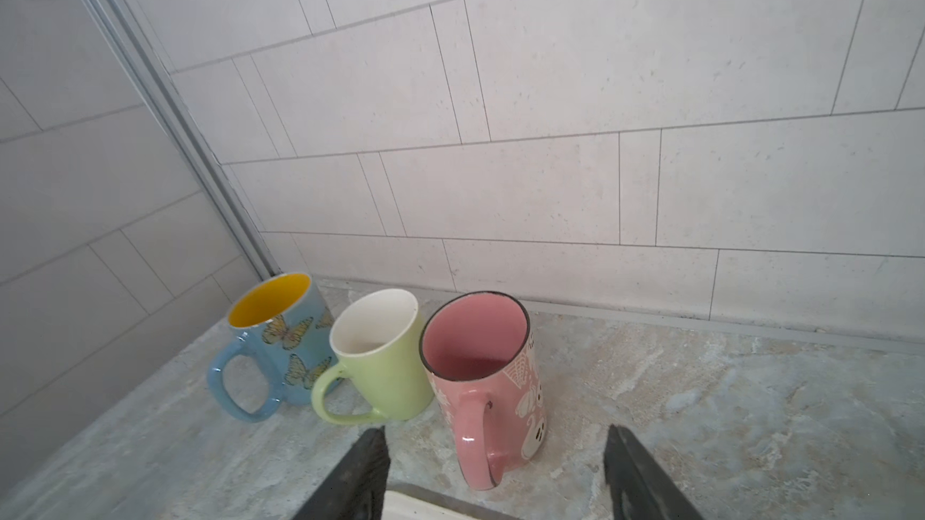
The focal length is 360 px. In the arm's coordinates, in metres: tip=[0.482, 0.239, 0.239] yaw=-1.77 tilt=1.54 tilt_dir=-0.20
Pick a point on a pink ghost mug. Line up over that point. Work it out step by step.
Pink ghost mug: at (521, 398)
Spot straight below the gripper: below the picture
Offset right in the picture ≈ -0.004 m
Offset up in the picture ≈ 0.125 m
Picture right, in the arm's axes = (cos(yaw), sin(yaw)) = (cos(-1.77), sin(-1.77)) = (-0.198, -0.980)
Picture up, in the arm's axes = (-sin(yaw), cos(yaw)) = (0.980, -0.198)
Move = offset right · picture right + offset up · picture up = -0.004 · (-0.198, -0.980) + 0.125 · (0.980, -0.198) = (0.123, -0.021) m
Target = tip + move = (0.482, 0.239) + (0.123, -0.021) = (0.605, 0.218) m
Distance to move = √(0.123² + (-0.021)²) = 0.125 m
Lined up to begin with (within 0.02 m)? 0.125 ≥ 0.02, so no
